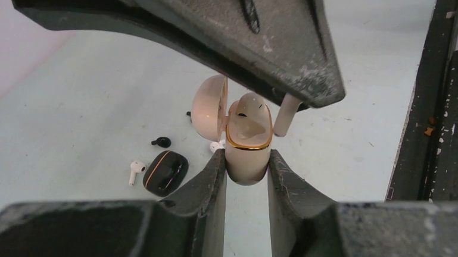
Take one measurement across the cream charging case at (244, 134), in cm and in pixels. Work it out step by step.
True size ≈ 5.0 cm
Opposite edges: (205, 81), (267, 166)
Apparent size = √((267 − 205)² + (166 − 81)²) = 105 px
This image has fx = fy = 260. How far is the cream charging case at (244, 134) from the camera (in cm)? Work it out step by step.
Distance = focal length × true size ÷ apparent size = 260 × 5.0 ÷ 105 = 12.4 cm
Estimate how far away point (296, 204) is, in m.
0.07
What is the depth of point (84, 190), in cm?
33.3
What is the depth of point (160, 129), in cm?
36.0
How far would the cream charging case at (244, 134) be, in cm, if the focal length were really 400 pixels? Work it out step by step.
Distance = focal length × true size ÷ apparent size = 400 × 5.0 ÷ 105 = 19.0 cm
